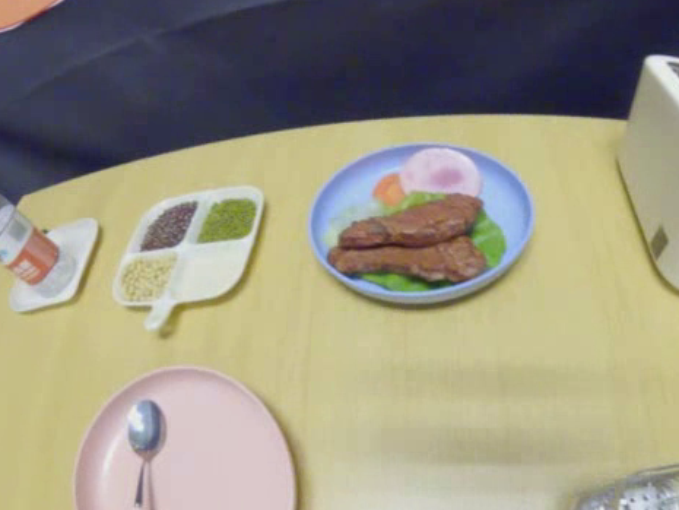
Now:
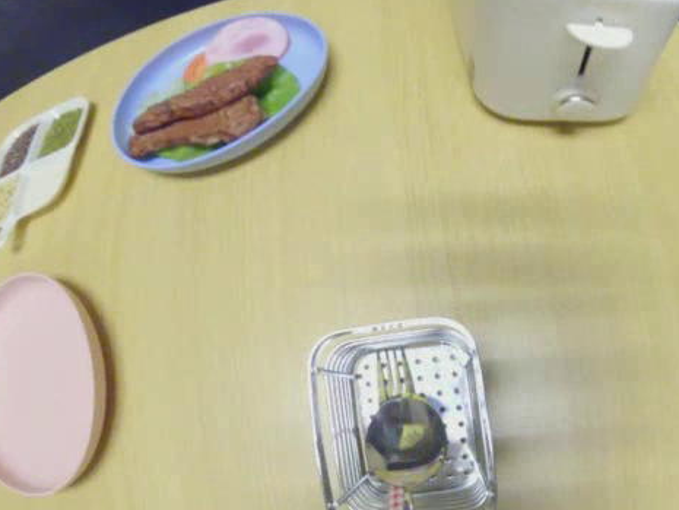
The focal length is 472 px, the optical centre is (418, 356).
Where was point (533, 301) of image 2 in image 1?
out of view
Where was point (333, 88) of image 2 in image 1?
[534, 241]
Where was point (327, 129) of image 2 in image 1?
[532, 282]
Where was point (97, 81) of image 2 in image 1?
[261, 173]
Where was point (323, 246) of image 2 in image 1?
[542, 398]
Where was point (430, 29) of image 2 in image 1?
[604, 189]
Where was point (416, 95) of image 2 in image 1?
[607, 263]
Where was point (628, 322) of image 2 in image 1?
out of view
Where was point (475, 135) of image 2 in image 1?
[655, 305]
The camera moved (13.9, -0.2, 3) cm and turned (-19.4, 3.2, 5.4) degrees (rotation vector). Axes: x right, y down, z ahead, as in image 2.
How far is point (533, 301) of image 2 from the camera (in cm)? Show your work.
In image 1: out of view, so can't triangulate
Depth by eye ≈ 30.1 cm
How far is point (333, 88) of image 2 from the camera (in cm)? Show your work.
In image 1: (534, 241)
Lens distortion: too large to triangulate
Depth by eye ≈ 33.2 cm
